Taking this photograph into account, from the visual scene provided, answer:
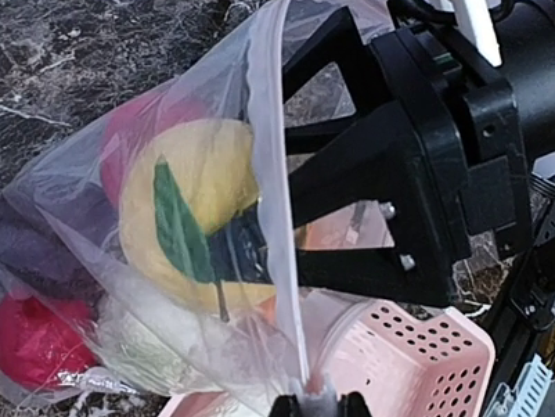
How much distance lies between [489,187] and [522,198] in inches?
0.55

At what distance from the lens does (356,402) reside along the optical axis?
8.8cm

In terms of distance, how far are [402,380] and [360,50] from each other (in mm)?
336

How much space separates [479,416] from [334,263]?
0.39 metres

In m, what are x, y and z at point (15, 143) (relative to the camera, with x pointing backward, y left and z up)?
(-0.379, 0.235, 0.053)

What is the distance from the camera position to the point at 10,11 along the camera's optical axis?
438mm

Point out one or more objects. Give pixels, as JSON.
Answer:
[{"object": "yellow fruit", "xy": [190, 193]}]

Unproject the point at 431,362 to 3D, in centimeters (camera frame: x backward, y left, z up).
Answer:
(-41.1, -14.0, -14.5)

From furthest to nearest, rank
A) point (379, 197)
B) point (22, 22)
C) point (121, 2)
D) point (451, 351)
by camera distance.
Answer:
point (121, 2), point (22, 22), point (451, 351), point (379, 197)

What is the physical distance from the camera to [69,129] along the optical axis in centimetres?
40.9

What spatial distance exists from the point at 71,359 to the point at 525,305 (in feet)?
1.63

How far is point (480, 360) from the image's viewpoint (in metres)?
0.36

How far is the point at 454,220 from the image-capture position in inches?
4.62

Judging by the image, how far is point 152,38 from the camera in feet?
1.65

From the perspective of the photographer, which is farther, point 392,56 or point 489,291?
point 489,291

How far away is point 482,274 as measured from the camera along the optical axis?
0.52m

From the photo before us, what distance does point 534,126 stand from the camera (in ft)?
0.44

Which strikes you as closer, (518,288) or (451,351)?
(451,351)
